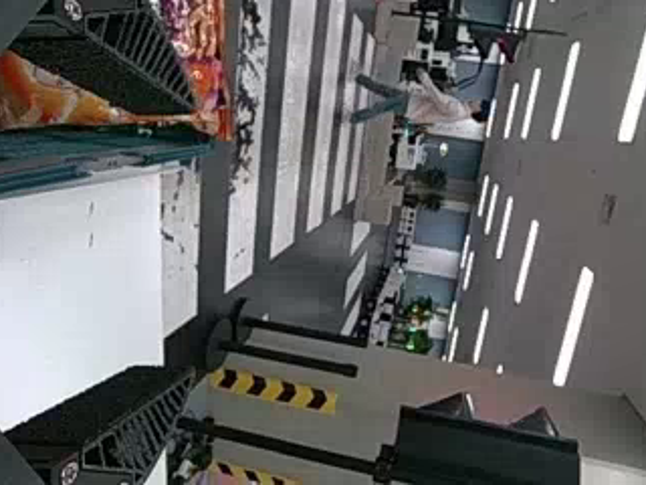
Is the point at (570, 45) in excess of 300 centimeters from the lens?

yes

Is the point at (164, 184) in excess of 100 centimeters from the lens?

yes

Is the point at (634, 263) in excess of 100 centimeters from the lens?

yes

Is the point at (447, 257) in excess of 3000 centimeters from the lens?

no

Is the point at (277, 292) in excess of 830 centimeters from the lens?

no

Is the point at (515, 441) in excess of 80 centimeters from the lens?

yes

